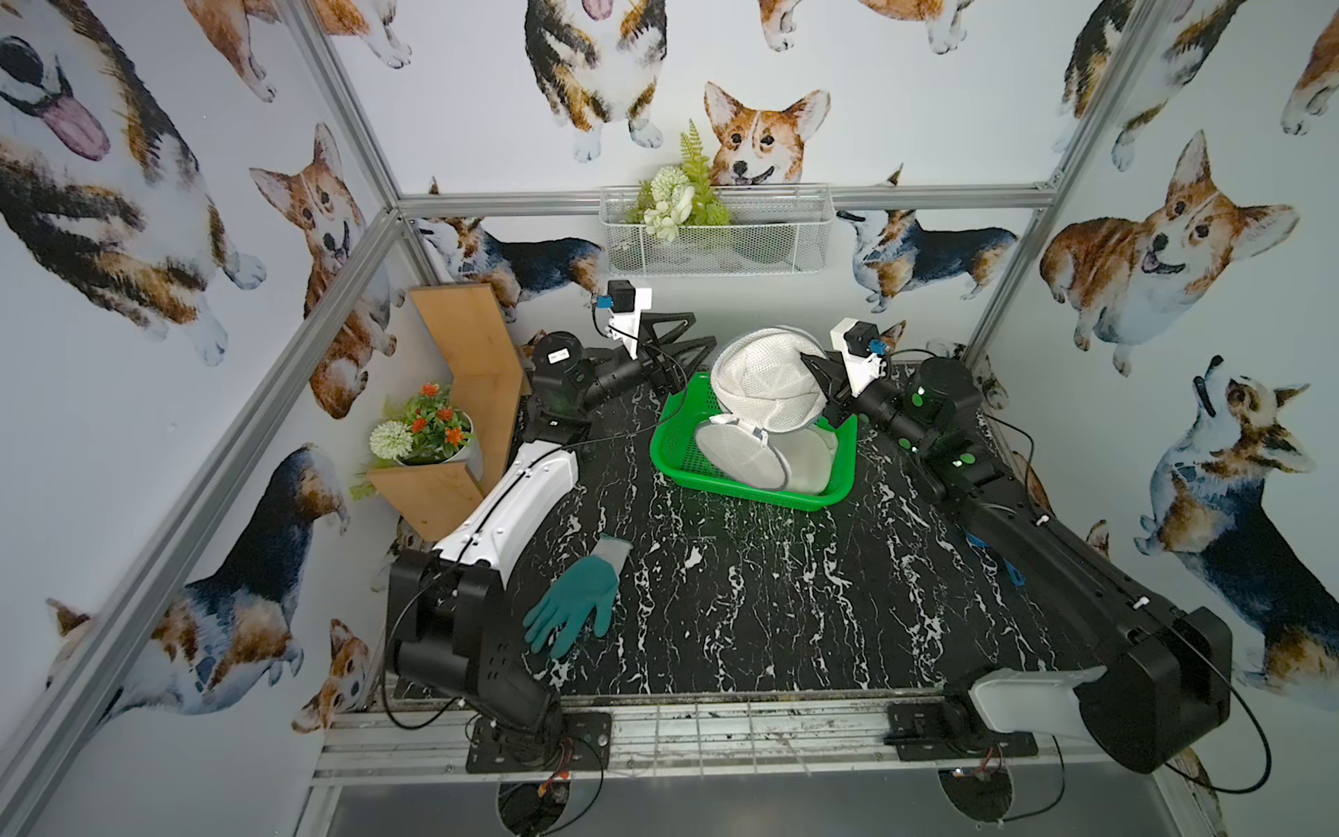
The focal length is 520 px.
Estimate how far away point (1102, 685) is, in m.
0.44
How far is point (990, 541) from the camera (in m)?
0.54
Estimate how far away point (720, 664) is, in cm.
82.4
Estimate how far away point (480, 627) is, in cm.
43.5
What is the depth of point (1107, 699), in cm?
43.7
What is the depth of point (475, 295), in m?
0.98
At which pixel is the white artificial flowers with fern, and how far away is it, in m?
(674, 198), 0.806 m
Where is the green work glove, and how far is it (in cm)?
(584, 584), 91.1 cm
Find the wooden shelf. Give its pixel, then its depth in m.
(472, 335), 1.050 m
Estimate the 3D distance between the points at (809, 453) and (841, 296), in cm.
37.1
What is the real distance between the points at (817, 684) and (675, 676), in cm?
22.1
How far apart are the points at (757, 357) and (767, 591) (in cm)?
44.6
